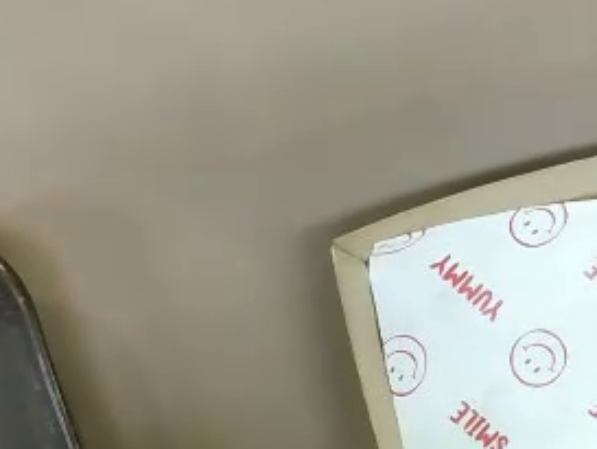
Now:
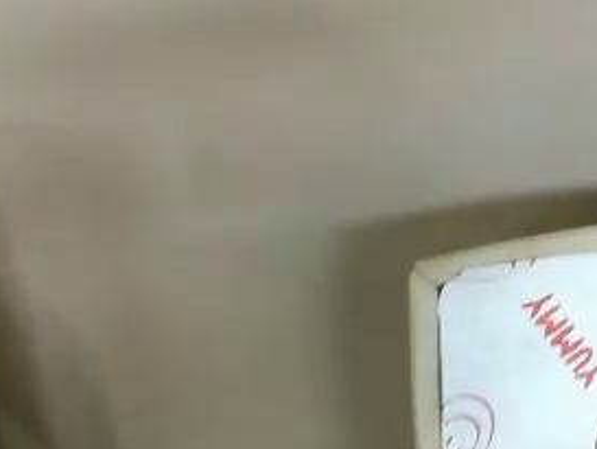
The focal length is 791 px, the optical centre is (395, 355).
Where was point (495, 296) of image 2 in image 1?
[409, 262]
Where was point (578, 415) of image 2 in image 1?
[490, 341]
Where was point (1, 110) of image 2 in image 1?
[50, 187]
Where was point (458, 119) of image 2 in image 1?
[362, 143]
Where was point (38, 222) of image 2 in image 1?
[86, 260]
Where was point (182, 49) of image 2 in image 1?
[168, 127]
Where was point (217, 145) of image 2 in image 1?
[201, 189]
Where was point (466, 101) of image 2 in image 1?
[366, 130]
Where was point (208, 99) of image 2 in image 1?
[191, 159]
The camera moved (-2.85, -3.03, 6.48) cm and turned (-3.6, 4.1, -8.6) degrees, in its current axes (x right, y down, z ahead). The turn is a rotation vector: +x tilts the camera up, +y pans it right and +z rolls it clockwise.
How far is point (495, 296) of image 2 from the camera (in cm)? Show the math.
Same point in image 1: (409, 262)
Lens distortion: small
Without the rotation = (409, 262) rotated by (3.6, -4.1, 8.6) degrees = (370, 210)
Shift in x = 370 - 495 = -125 px
Pixels from centre = 370 - 395 = -25 px
Depth = (focal length * move right - pixels from centre * move ahead) / shift = (791 * (-2.85) - (-25) * 6.48) / (-125) = (-2254.35 - (-162)) / (-125) = -2092.35 / (-125) = 16.7 cm
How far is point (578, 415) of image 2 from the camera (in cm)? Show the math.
Same point in image 1: (490, 341)
Lens distortion: small
Without the rotation = (490, 341) rotated by (3.6, -4.1, 8.6) degrees = (438, 302)
Shift in x = 438 - 578 = -140 px
Pixels from centre = 438 - 395 = 43 px
Depth = (focal length * move right - pixels from centre * move ahead) / shift = (791 * (-2.85) - 43 * 6.48) / (-140) = (-2254.35 - 278.64) / (-140) = -2532.99 / (-140) = 18.1 cm
